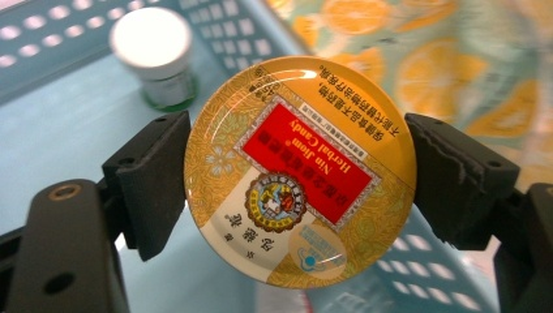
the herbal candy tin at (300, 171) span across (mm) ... 62
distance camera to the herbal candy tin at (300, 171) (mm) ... 75
